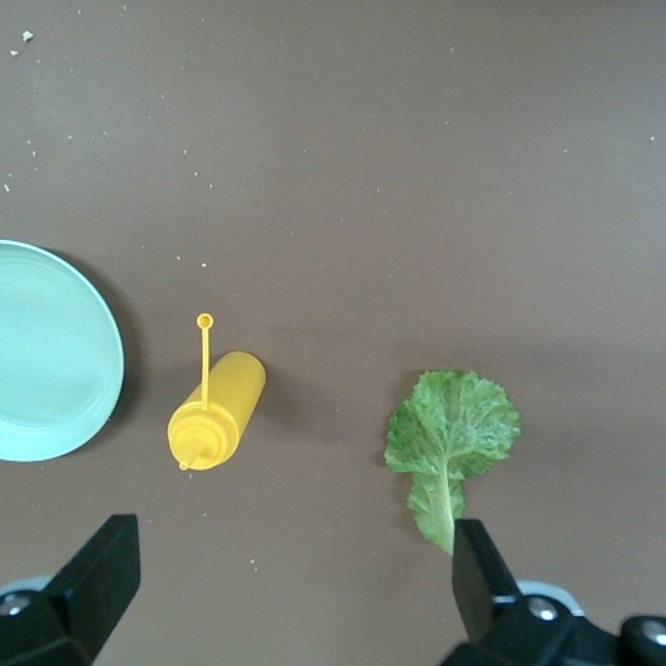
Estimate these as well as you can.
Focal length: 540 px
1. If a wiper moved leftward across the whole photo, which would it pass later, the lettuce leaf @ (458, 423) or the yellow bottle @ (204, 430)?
the yellow bottle
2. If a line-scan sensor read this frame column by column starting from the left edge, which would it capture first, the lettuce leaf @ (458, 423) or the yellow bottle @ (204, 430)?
the yellow bottle
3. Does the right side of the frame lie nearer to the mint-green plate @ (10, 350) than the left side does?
no
